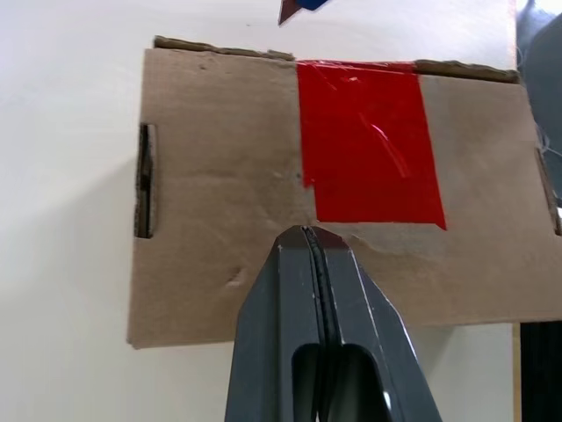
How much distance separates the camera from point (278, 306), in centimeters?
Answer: 6 centimeters
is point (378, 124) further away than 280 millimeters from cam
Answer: No
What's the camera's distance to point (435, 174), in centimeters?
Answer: 12 centimeters
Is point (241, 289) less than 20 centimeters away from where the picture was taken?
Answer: Yes
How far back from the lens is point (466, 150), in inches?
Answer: 5 inches
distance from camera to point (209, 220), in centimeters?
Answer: 10 centimeters
